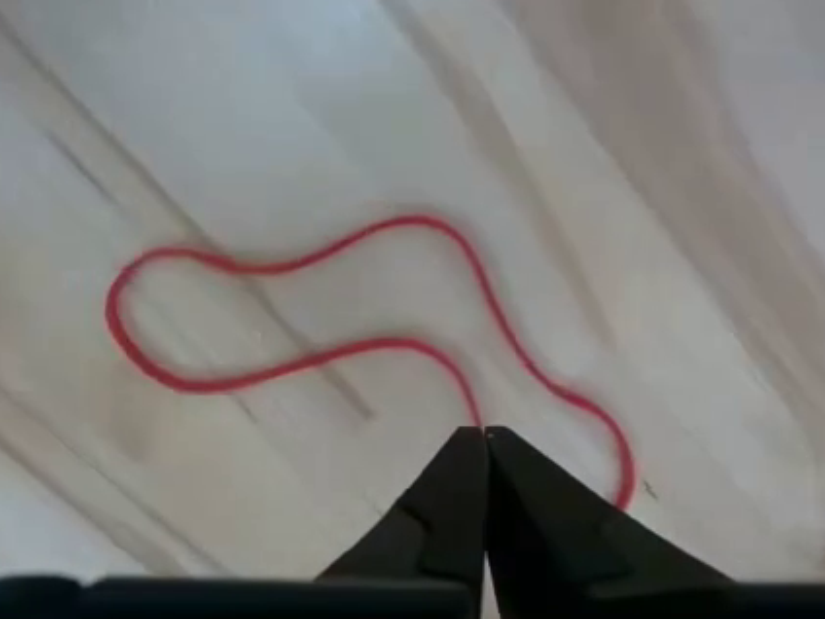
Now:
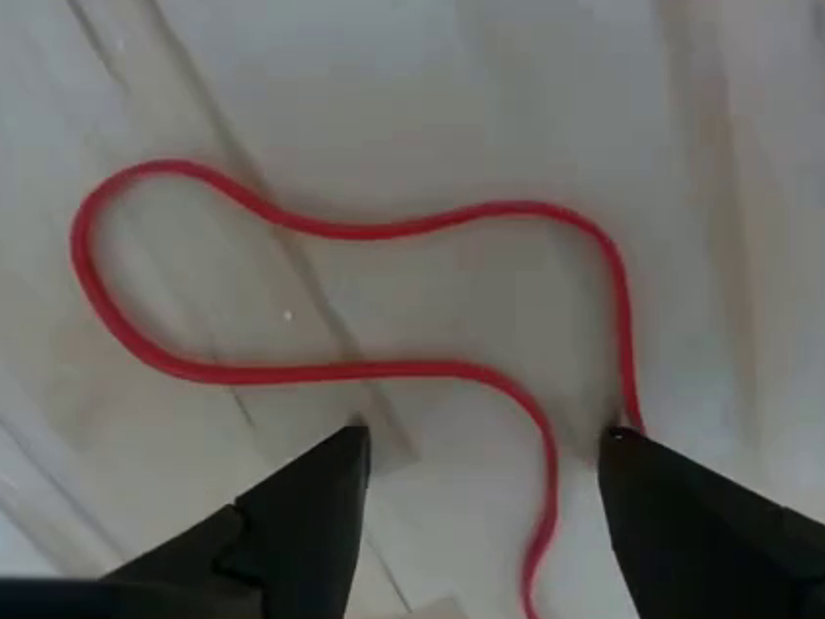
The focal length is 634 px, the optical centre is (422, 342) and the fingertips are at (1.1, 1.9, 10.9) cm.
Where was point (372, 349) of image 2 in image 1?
[320, 343]
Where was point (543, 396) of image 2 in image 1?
[447, 346]
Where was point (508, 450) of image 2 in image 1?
[434, 391]
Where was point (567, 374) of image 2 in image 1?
[458, 326]
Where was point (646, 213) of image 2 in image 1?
[474, 206]
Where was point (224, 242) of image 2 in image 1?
[204, 294]
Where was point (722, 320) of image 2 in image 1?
[552, 262]
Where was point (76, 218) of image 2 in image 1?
[107, 304]
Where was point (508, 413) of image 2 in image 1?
[426, 365]
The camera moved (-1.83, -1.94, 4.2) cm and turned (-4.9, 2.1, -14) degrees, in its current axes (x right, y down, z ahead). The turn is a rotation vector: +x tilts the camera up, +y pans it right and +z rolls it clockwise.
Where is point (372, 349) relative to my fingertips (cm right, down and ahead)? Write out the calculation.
Match in image 1: (320, 343)
Lens distortion: small
Corrected for the turn = (320, 343) rotated by (4.9, -2.1, 14) degrees = (305, 261)
Shift in y = 261 - 349 = -88 px
Pixels from centre = 261 - 342 = -81 px
Depth = (focal length × move down - pixels from centre × move ahead) / shift = (634 × (-1.94) - (-81) × 4.2) / (-88) = (-1229.96 - (-340.2)) / (-88) = -889.76 / (-88) = 10.1 cm
Right of the camera = (x - centre x) × depth / focal length = (372 - 422) × 10.1 / 634 = -0.8 cm
Down from the camera = (y - centre y) × depth / focal length = (349 - 342) × 10.1 / 634 = 0.1 cm
From the fingertips = (right, down, depth) - fingertips = (-0.8, 0.1, 10.1) - (1.1, 1.9, 10.9) = (-1.9, -1.8, -0.8) cm
Would closing now pinch that exact spot? no
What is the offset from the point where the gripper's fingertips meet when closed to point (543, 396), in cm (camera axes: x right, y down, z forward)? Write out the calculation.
Match in image 1: (447, 346)
Lens distortion: small
Corrected for the turn = (447, 346) rotated by (4.9, -2.1, 14) degrees = (429, 295)
Shift in x = 429 - 543 = -114 px
Pixels from centre = 429 - 422 = 7 px
Depth = (focal length × move right - pixels from centre × move ahead) / shift = (634 × (-1.83) - 7 × 4.2) / (-114) = (-1160.22 - 29.4) / (-114) = -1189.62 / (-114) = 10.4 cm
Right of the camera = (x - centre x) × depth / focal length = (543 - 422) × 10.4 / 634 = 2.0 cm
Down from the camera = (y - centre y) × depth / focal length = (396 - 342) × 10.4 / 634 = 0.9 cm
From the fingertips = (right, down, depth) - fingertips = (2.0, 0.9, 10.4) - (1.1, 1.9, 10.9) = (0.9, -1.0, -0.5) cm
Would closing now pinch that exact spot? maybe
